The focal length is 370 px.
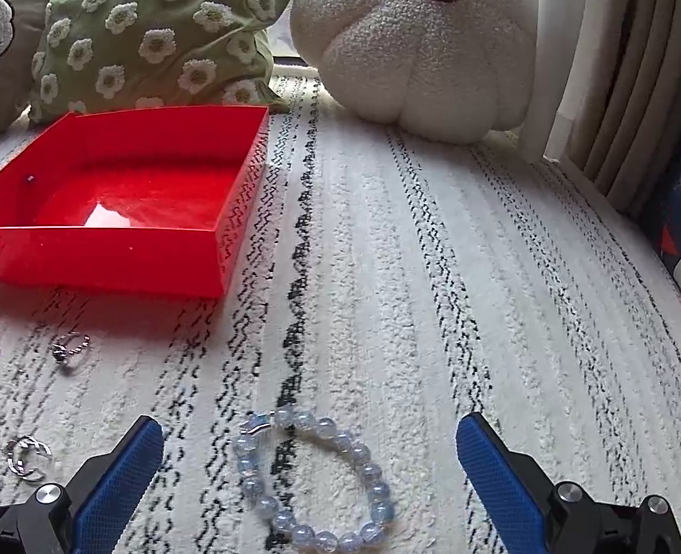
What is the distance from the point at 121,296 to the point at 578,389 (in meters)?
0.29

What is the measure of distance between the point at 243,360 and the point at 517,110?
0.40m

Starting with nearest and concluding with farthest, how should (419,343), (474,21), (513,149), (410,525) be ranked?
(410,525), (419,343), (474,21), (513,149)

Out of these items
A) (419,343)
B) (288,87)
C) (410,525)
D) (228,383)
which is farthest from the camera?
(288,87)

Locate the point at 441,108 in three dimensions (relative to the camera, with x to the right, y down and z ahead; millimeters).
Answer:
(112, -185, 360)

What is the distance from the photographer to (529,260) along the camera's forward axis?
0.900 feet

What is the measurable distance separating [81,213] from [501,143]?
0.51m

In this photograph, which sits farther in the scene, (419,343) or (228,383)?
(419,343)

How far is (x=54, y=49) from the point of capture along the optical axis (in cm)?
30.7

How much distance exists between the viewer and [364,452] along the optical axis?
143 millimetres

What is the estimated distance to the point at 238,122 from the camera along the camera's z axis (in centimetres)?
28.5

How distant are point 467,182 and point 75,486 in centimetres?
37.6

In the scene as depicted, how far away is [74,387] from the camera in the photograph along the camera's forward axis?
0.472 feet

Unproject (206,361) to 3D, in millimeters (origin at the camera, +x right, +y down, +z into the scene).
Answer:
(-67, 42, 171)

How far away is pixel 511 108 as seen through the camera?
0.36m

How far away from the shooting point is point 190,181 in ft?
0.91

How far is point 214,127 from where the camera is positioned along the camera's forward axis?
0.29 metres

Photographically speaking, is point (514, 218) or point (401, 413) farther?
point (514, 218)

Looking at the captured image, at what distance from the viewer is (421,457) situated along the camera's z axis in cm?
15.1

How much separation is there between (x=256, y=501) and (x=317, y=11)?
1.506 ft

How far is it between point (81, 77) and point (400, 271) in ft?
1.47

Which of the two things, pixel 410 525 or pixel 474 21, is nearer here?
pixel 410 525

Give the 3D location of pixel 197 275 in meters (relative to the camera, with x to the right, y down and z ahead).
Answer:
(-0.074, -0.001, 0.180)
